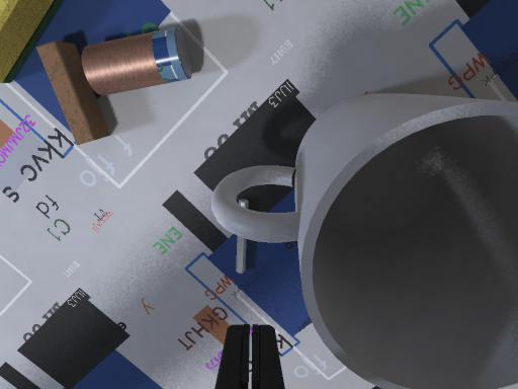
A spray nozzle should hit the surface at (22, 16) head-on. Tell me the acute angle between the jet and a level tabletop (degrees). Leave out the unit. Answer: 0
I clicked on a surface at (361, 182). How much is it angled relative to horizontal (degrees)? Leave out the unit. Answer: 0
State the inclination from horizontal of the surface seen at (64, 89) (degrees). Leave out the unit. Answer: 0
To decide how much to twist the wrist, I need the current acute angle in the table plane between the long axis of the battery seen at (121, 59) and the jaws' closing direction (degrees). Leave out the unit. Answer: 11
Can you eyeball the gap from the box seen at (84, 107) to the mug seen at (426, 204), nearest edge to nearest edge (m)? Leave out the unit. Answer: 0.082
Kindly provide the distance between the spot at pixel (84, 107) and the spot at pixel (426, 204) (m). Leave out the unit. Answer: 0.202
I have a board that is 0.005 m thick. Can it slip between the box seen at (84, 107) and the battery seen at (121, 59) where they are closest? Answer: Yes
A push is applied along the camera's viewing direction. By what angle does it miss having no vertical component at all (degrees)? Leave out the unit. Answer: 73
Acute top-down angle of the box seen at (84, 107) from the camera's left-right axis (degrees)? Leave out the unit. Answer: 74
